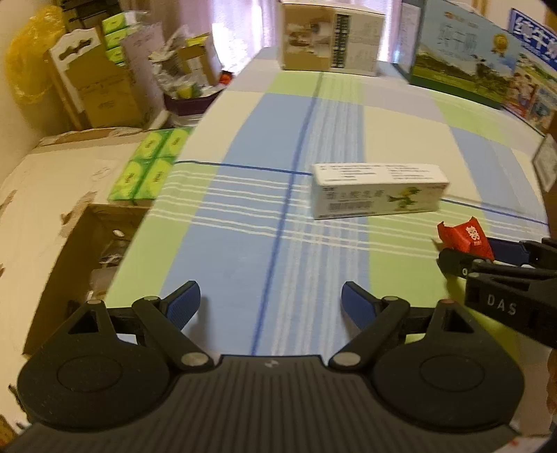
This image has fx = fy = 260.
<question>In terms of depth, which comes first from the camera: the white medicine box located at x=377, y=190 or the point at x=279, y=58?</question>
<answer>the white medicine box located at x=377, y=190</answer>
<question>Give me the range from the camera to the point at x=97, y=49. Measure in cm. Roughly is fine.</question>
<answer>70 cm</answer>
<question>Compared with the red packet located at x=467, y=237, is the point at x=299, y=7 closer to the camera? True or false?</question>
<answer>false</answer>
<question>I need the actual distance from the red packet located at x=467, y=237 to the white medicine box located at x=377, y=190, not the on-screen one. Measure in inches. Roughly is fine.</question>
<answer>3 in</answer>
